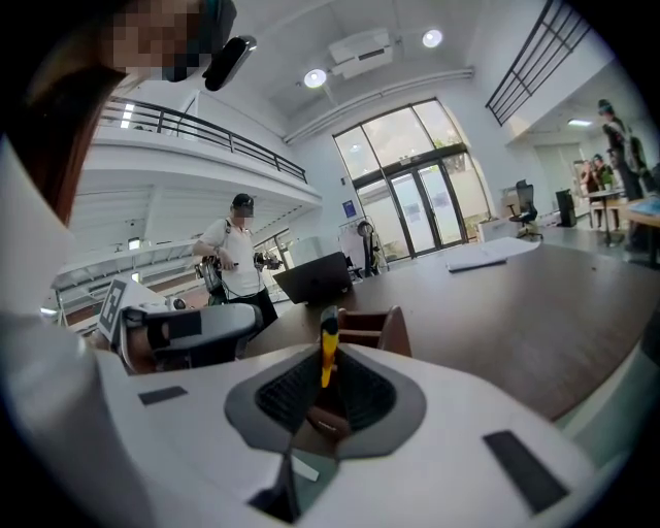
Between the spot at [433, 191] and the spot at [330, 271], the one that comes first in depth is the spot at [330, 271].
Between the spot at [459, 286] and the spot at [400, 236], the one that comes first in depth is the spot at [459, 286].
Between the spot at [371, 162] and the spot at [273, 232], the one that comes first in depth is the spot at [371, 162].
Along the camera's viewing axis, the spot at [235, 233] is one hundred one centimetres out.
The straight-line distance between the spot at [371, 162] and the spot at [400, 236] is two hundred eighteen centimetres.
